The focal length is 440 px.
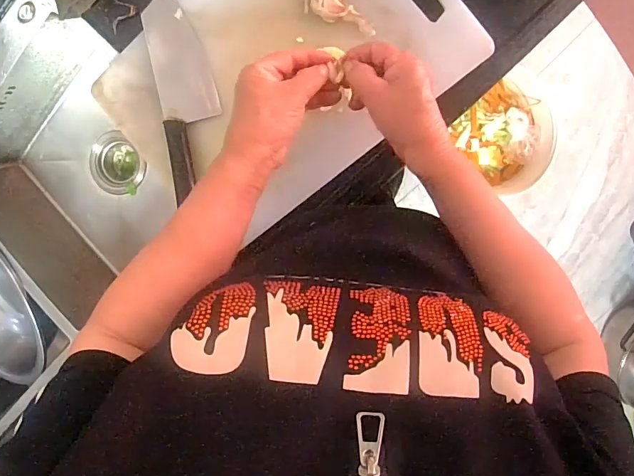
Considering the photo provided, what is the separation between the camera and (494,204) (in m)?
0.335

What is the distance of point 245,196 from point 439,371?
205 mm

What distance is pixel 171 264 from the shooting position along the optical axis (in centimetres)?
32.7

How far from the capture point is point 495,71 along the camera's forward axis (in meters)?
0.446

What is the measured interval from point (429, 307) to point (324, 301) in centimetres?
6.2

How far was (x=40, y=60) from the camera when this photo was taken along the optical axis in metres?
0.526

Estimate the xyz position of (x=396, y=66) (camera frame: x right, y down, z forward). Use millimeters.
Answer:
(71, -143, 347)

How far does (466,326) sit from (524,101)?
3.024 ft

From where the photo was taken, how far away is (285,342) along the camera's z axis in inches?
8.85

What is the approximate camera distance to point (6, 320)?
0.726m

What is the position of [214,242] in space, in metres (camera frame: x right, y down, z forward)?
(-0.079, 0.003, 0.335)

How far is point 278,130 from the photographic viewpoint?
0.339m

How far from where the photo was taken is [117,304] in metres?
0.318

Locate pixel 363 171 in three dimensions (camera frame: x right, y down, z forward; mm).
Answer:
(52, -72, 474)

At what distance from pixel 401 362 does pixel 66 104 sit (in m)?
0.729

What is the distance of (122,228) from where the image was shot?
71.0 cm

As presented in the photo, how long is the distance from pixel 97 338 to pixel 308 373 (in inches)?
7.63
